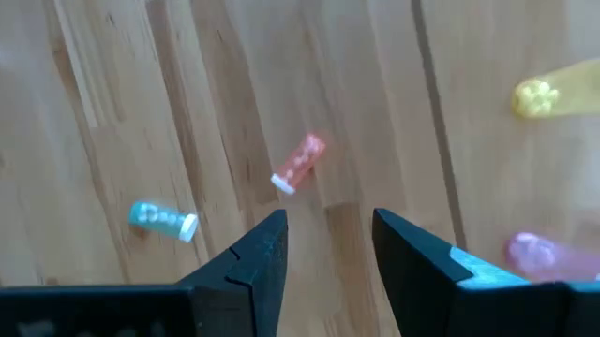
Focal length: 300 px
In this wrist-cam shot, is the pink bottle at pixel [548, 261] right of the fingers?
Yep.
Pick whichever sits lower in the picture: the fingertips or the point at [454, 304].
The point at [454, 304].
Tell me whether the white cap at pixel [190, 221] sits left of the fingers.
Yep.
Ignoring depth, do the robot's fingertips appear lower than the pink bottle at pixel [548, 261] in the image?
Nope.
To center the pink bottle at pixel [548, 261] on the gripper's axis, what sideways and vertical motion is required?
10.4 inches right and 6.4 inches down.
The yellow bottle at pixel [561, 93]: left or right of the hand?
Right.
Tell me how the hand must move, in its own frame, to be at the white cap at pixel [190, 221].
5.0 inches left, 4.0 inches down and 6.7 inches forward.
